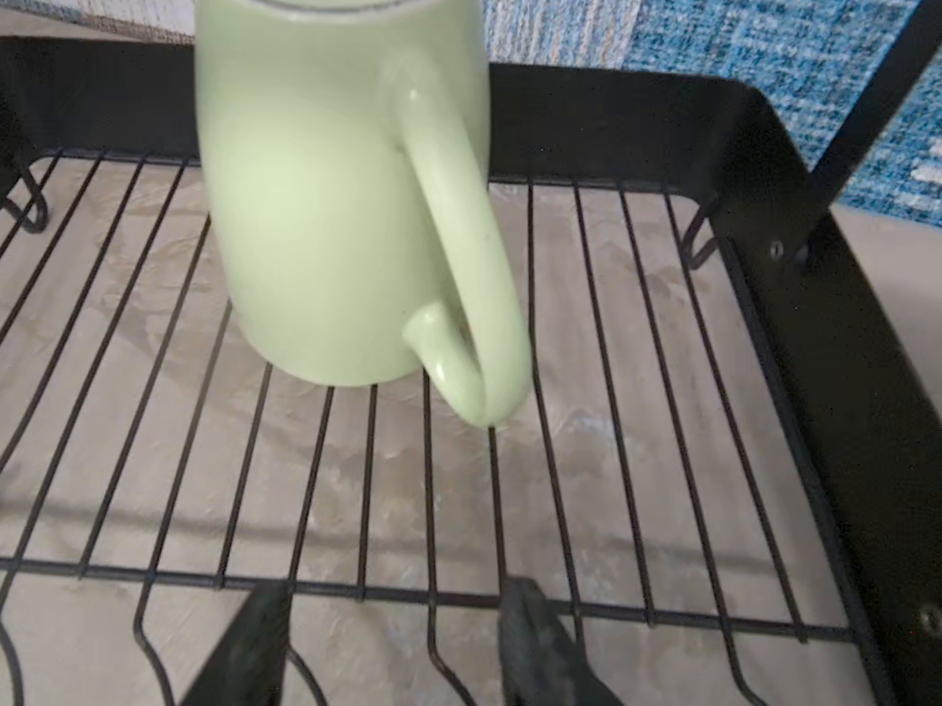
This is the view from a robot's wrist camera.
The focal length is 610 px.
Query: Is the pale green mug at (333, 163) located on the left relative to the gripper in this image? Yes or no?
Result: yes
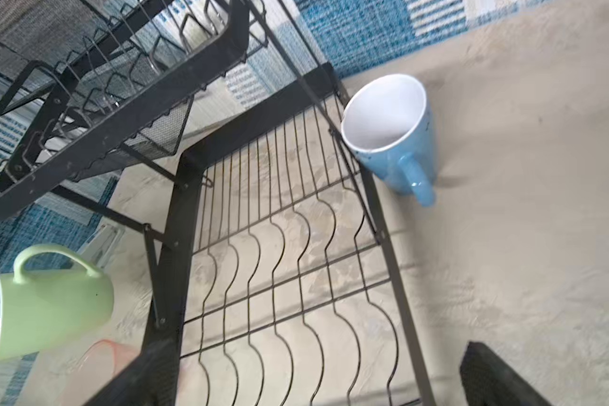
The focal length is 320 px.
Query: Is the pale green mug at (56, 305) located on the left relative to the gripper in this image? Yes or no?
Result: yes
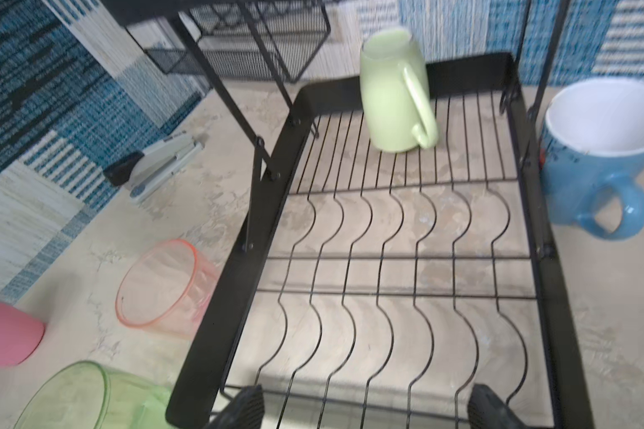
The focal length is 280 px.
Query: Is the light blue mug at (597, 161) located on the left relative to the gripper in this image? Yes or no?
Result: no
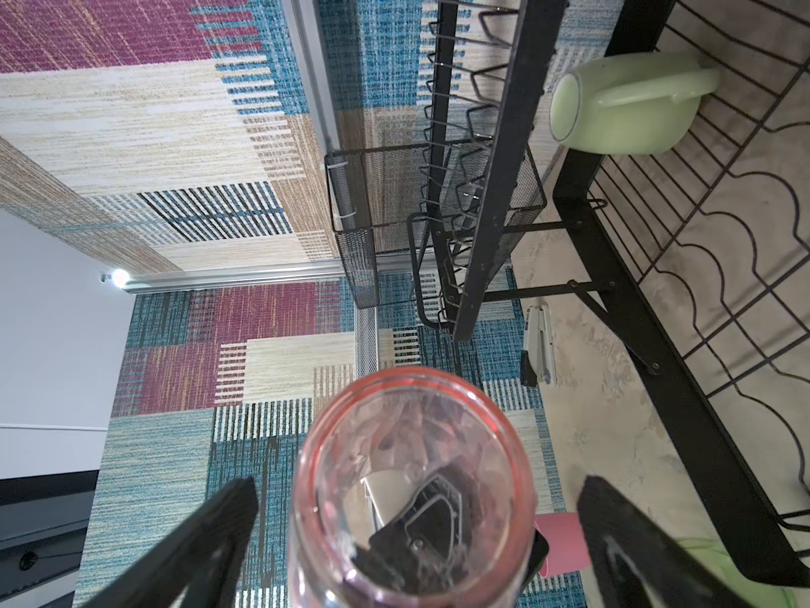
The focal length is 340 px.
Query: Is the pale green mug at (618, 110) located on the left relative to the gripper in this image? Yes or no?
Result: no
